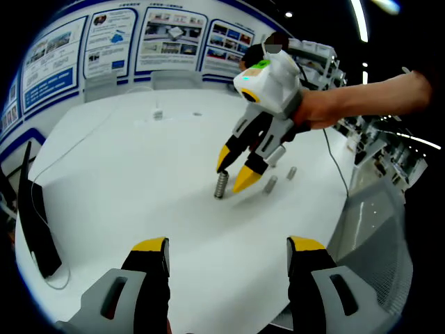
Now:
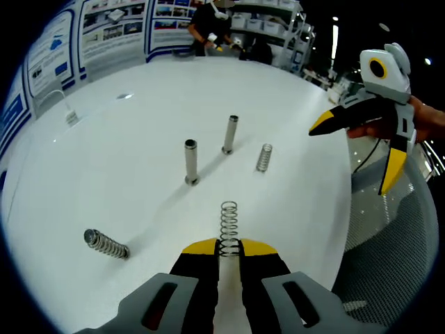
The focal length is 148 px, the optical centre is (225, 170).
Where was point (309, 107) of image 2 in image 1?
[328, 151]
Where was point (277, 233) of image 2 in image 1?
[297, 205]
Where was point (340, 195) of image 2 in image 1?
[336, 203]
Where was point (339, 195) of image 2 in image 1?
[335, 203]
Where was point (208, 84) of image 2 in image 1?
hidden
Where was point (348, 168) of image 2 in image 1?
[346, 192]
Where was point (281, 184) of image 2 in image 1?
[301, 186]
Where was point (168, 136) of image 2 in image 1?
hidden
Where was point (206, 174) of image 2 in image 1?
hidden
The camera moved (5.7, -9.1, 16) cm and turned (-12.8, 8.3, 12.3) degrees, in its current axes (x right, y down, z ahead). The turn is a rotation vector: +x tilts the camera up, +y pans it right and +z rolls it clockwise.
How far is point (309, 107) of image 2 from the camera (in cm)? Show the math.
In image 1: (328, 151)
Lens distortion: too large to triangulate
Estimated depth ≈ 46.8 cm
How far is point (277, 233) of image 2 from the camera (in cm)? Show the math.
In image 1: (297, 205)
Lens distortion: too large to triangulate
Estimated depth ≈ 14.6 cm
